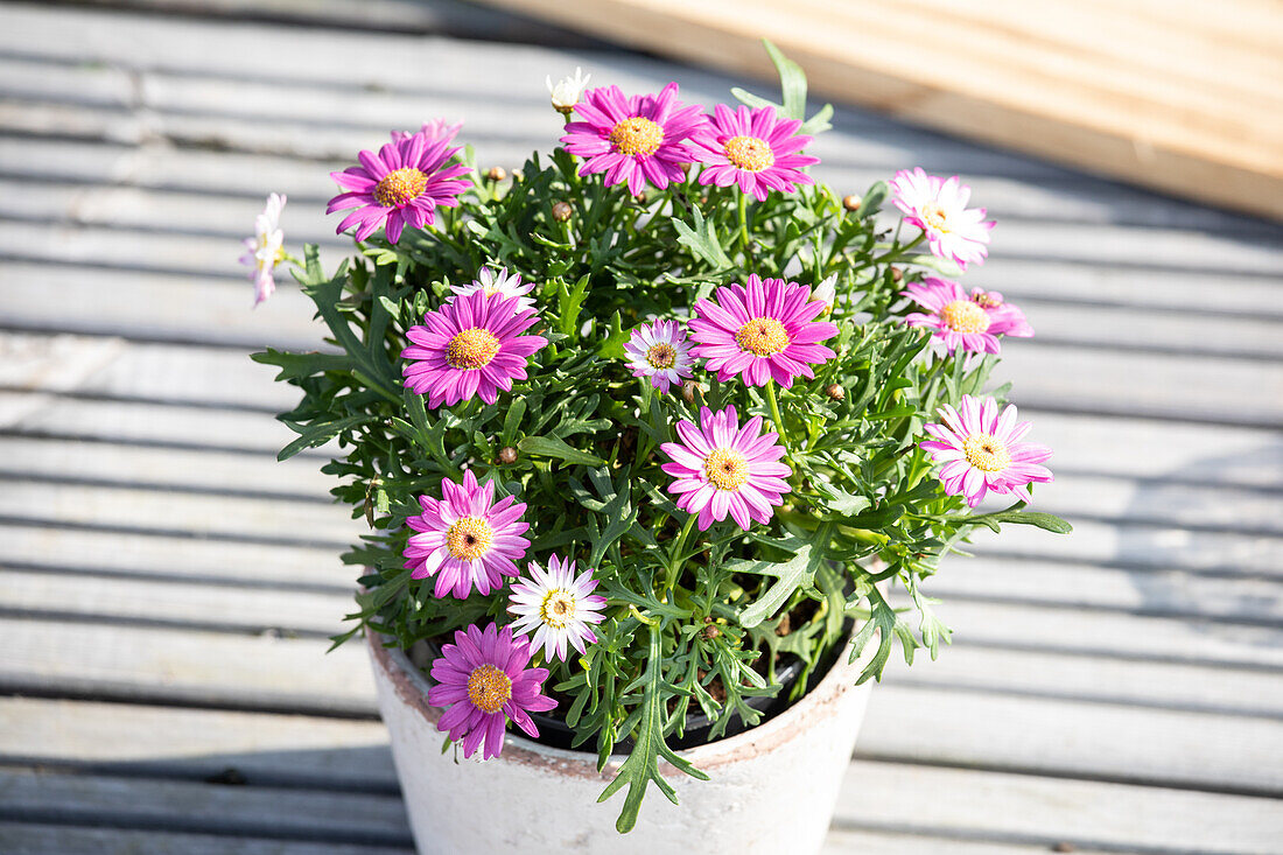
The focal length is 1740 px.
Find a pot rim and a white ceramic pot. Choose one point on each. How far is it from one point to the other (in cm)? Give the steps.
Pot rim: at (586, 762), depth ≈ 56.2 cm
White ceramic pot: at (568, 785), depth ≈ 56.6 cm
Gap across the image ≈ 1.0 cm
Depth gap = 56.6 - 56.2 = 0.4 cm
Straight-line distance = √(gap across the image² + depth gap²) = √(1.0² + 0.4²) = 1.1 cm
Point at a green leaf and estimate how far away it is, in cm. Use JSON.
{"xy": [649, 744], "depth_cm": 53.8}
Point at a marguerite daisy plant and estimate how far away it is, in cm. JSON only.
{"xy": [650, 418], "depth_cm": 56.1}
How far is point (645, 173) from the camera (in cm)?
54.9
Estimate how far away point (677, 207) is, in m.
0.593
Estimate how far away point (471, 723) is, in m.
0.527
